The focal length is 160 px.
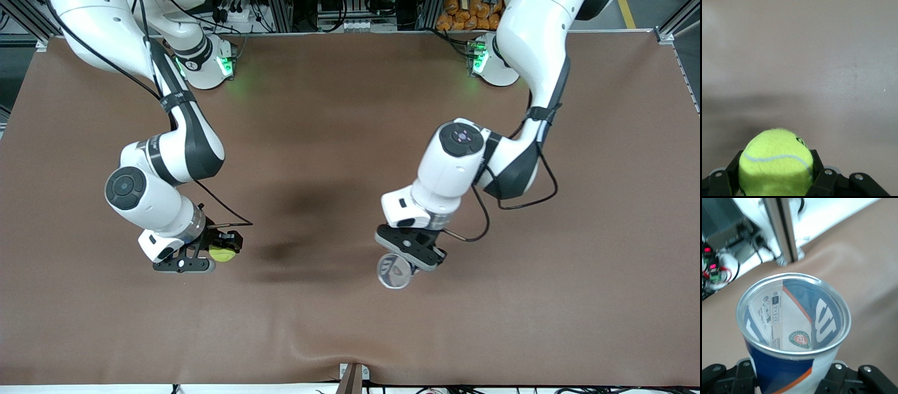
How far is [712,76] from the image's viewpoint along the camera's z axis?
1.094ft

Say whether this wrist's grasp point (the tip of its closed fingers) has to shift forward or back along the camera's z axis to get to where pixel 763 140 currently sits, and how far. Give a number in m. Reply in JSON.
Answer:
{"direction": "back", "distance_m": 0.038}

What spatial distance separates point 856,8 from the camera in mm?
317

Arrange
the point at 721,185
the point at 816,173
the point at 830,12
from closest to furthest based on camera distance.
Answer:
the point at 721,185 < the point at 816,173 < the point at 830,12

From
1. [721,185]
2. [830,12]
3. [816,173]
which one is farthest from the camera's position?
[830,12]

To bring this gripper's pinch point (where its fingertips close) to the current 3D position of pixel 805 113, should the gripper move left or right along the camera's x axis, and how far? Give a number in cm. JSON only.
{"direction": "right", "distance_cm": 3.5}

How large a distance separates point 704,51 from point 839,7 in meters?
0.299

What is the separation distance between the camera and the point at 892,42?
1.041ft

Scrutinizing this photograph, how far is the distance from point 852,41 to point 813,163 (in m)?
0.269

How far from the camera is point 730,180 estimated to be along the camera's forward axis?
113 millimetres

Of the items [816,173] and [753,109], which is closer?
[816,173]

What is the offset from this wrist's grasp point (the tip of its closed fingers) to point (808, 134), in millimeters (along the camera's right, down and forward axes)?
(41, 17, 169)

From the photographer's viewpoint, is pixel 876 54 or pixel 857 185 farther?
pixel 876 54

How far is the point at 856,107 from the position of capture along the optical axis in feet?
1.067

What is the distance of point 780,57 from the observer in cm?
32.7

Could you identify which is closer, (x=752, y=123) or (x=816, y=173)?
(x=816, y=173)

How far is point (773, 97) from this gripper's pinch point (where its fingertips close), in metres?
0.183

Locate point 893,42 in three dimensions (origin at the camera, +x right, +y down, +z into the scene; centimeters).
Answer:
(18.0, -10.6, 31.7)

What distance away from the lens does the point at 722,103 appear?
335 mm

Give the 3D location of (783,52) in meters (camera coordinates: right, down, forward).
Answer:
(-0.035, -0.094, 0.326)

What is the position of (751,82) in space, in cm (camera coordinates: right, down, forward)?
(-10.4, -3.4, 33.1)

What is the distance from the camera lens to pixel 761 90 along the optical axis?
33.1 centimetres

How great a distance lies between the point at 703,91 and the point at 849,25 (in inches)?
13.32

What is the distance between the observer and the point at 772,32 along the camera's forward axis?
32.5 centimetres

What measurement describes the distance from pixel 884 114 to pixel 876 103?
0.027 metres

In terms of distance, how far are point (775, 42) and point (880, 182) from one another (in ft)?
1.169

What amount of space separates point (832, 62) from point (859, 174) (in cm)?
24.9
